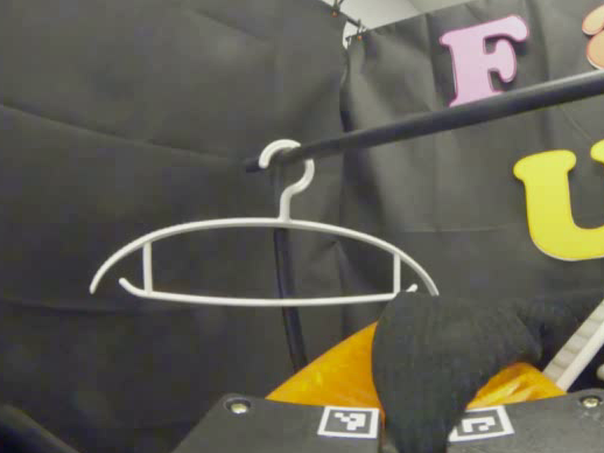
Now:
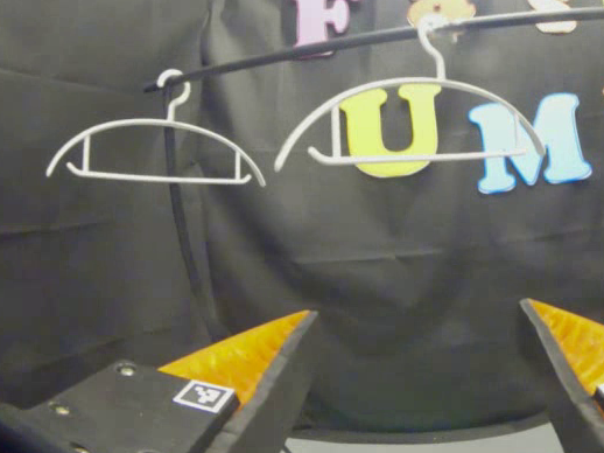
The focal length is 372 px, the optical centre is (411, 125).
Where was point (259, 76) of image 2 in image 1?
[412, 142]
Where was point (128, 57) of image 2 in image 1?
[249, 118]
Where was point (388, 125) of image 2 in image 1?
[579, 196]
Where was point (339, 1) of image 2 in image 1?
[501, 43]
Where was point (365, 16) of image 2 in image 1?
[535, 59]
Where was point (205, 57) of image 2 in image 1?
[347, 118]
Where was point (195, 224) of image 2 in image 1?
[331, 317]
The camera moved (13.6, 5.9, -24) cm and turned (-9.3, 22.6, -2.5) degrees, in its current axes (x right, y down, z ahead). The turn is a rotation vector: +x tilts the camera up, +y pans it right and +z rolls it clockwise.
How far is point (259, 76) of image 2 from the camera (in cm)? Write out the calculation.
Same point in image 1: (412, 142)
Lens distortion: too large to triangulate
Estimated depth ≈ 126.7 cm
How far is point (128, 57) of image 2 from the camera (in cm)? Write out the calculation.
Same point in image 1: (249, 118)
Lens distortion: too large to triangulate
Estimated depth ≈ 92.7 cm
